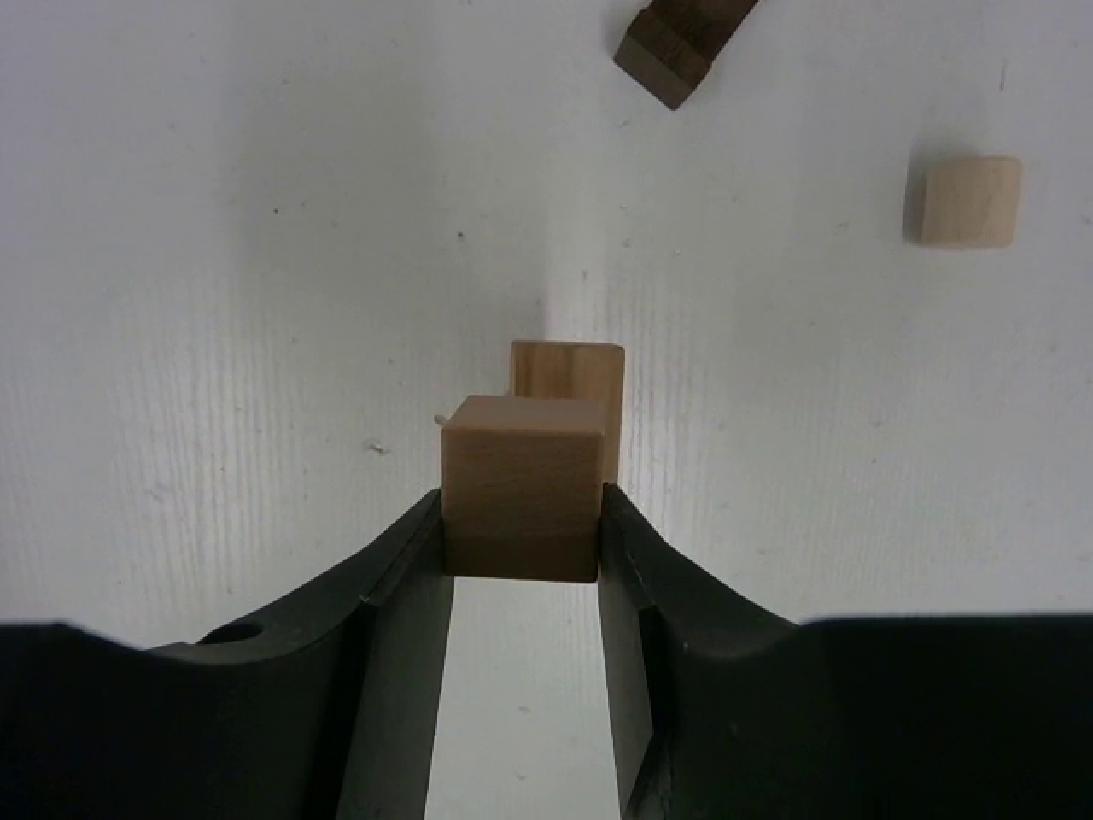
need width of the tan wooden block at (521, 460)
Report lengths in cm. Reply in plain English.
I'd estimate 3.1 cm.
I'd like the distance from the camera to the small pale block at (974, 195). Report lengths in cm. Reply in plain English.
About 23.6 cm.
